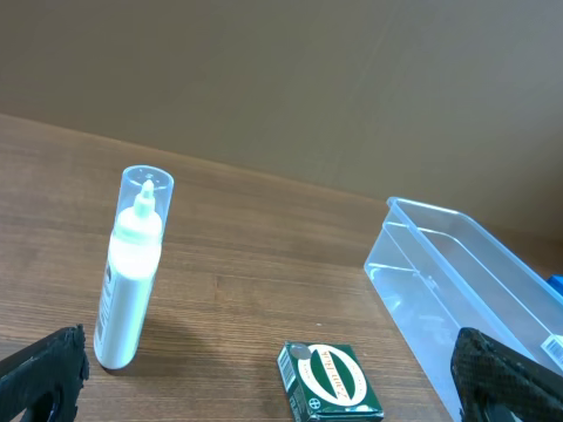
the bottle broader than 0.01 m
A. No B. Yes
B
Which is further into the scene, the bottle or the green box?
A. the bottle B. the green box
B
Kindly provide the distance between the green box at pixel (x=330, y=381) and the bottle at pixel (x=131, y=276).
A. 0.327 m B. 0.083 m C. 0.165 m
C
